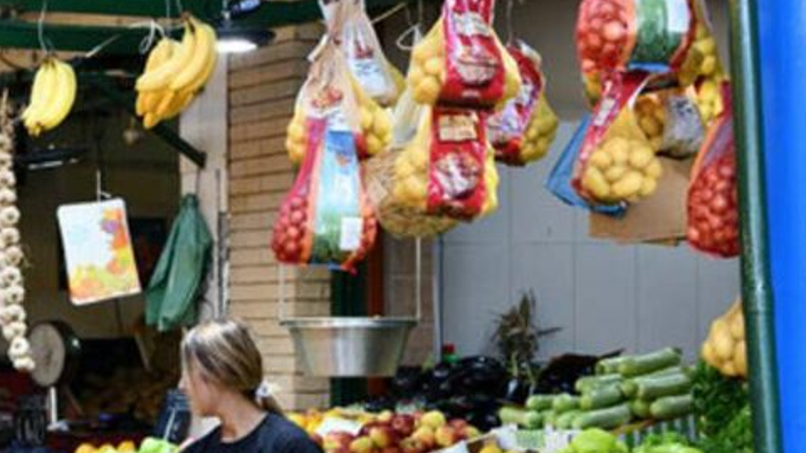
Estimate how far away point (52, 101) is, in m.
9.117
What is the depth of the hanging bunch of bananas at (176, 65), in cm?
821.9
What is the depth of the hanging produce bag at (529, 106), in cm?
736.3
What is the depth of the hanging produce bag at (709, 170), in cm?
566.4
